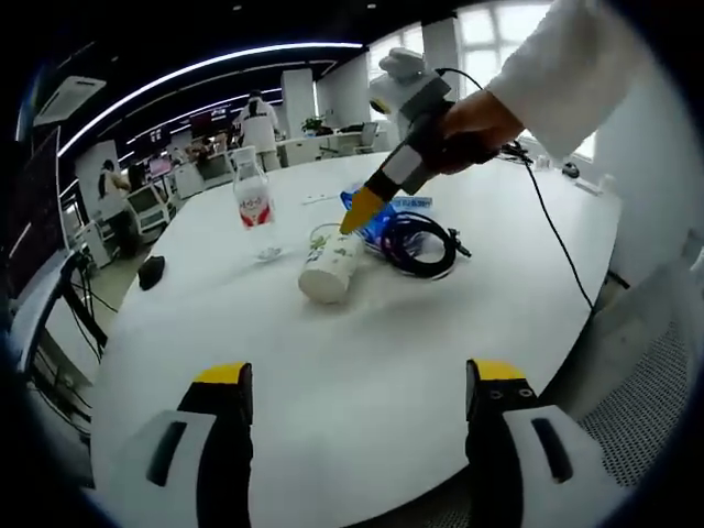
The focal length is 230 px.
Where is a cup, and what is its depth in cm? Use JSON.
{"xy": [333, 252], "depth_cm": 25.2}
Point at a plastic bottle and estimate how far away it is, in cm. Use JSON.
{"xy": [250, 184], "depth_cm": 28.1}
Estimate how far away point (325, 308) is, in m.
0.259
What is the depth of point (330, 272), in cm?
23.6
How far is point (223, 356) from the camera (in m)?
0.202
